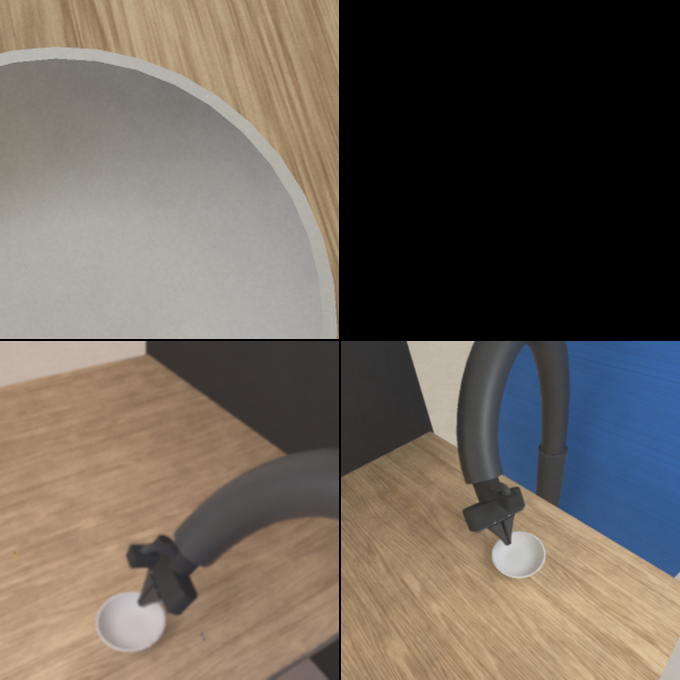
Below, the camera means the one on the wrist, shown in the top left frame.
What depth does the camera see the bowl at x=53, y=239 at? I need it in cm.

Roughly 15.7 cm.

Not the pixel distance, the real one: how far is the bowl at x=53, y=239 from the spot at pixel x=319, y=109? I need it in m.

Roughly 0.083 m.

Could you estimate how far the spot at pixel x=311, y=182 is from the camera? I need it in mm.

Roughly 176 mm.

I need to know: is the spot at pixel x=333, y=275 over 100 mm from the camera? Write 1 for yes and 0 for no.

1

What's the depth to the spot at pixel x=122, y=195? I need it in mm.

Roughly 163 mm.

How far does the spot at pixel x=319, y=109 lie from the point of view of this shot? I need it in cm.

Roughly 18.4 cm.

